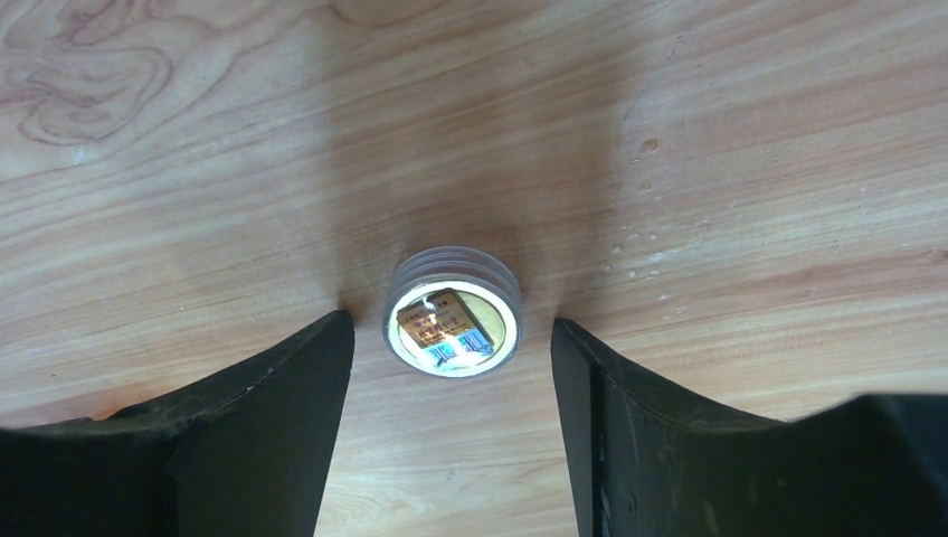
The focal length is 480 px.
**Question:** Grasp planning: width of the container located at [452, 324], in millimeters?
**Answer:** 36 mm

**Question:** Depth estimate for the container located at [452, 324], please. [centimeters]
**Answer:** 12.8 cm

